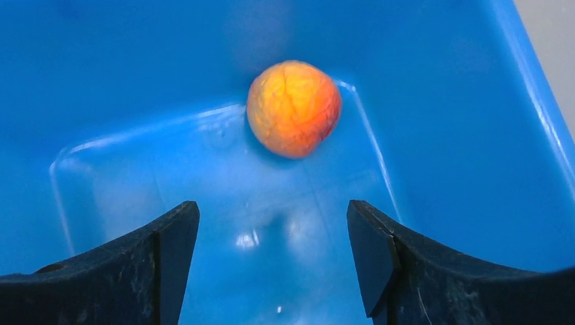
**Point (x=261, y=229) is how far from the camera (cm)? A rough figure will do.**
23 centimeters

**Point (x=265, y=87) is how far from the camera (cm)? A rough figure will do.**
20 centimeters

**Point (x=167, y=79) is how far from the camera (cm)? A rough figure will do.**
20 centimeters

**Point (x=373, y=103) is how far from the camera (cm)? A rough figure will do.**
26 centimeters

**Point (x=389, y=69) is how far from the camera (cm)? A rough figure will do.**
23 centimeters

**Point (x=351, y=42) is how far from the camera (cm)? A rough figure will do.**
23 centimeters

